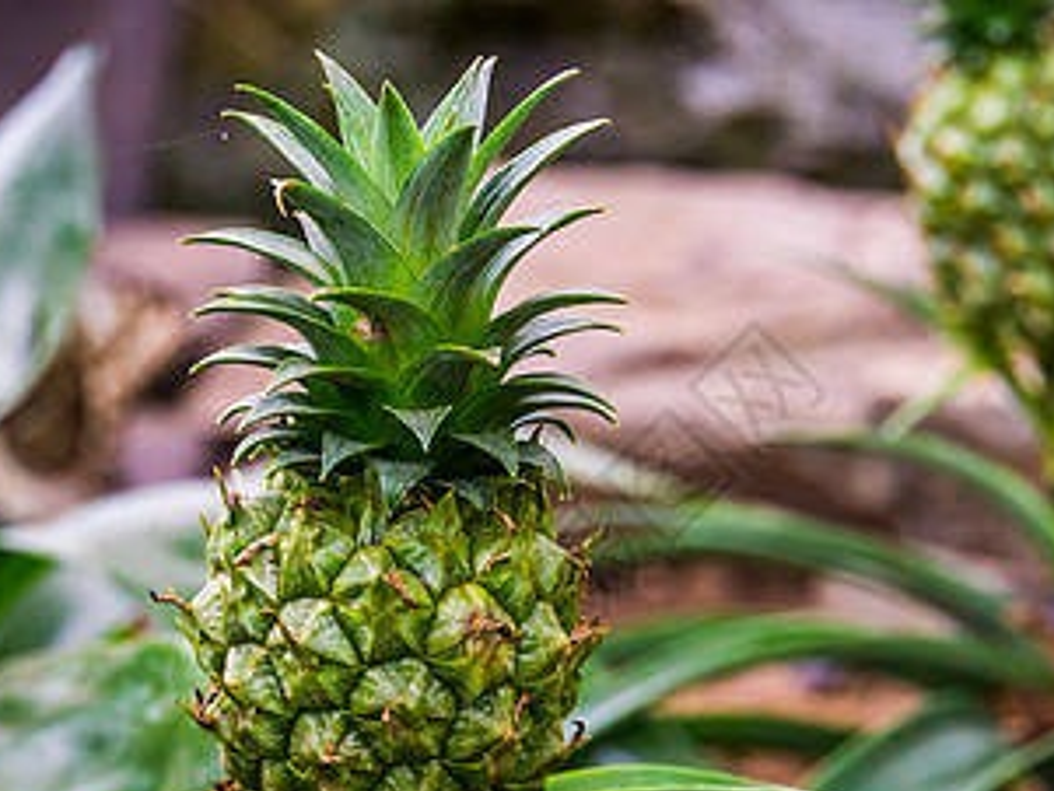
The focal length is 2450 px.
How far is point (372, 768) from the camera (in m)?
0.634
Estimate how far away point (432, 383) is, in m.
0.640
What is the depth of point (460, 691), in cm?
63.4
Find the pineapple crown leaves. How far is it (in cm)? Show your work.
Location: (407, 292)
Endpoints: (390, 85), (414, 484)
Apparent size = sqrt((414 - 390)^2 + (484 - 85)^2) = 400 px
True size ≈ 10.5 cm
Depth = focal length * true size / apparent size = 2450 * 10.5 / 400 = 64.3 cm
